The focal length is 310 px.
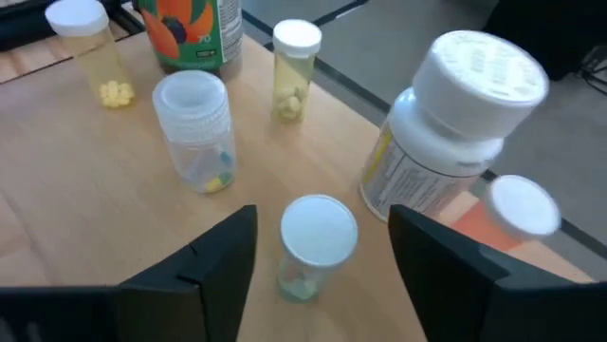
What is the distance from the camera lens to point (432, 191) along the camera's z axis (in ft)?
0.461

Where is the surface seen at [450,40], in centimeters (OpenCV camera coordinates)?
(5.8, -5.0, 12.0)

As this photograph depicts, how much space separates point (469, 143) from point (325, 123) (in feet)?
0.349

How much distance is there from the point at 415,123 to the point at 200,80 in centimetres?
9.7

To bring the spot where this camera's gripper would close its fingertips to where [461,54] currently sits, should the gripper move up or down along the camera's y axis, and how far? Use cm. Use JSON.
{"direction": "up", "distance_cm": 6.2}

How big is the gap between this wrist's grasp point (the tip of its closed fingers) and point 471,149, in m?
0.066

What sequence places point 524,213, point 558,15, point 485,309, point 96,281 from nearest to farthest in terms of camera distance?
point 485,309 < point 524,213 < point 96,281 < point 558,15

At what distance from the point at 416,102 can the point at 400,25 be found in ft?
7.612

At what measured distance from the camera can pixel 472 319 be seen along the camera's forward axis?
2.58 inches

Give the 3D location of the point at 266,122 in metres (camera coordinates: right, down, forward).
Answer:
(-0.024, -0.032, 0.210)

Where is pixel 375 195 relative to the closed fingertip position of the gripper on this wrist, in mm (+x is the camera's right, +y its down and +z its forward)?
(30, -4, 60)

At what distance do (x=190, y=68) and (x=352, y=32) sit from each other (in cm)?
202.7

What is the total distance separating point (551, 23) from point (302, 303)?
2.304 metres

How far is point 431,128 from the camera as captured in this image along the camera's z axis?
127mm

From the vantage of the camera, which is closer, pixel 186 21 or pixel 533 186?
pixel 533 186

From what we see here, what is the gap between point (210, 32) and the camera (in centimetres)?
18.9

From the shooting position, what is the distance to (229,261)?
73 millimetres

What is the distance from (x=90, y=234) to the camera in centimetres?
15.4

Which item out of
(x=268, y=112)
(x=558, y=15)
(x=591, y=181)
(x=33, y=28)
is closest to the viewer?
(x=268, y=112)

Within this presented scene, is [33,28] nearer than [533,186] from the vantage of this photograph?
No

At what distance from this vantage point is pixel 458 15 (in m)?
2.290

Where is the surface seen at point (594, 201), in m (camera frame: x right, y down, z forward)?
(1.375, 0.152, 1.432)

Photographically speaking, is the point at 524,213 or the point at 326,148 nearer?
the point at 524,213

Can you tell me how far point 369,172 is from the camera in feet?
0.554

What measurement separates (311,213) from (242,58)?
169 mm

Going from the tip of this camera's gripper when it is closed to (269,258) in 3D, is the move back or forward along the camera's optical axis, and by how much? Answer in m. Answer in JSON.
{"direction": "forward", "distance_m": 0.048}

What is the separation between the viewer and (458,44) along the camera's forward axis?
0.119 m
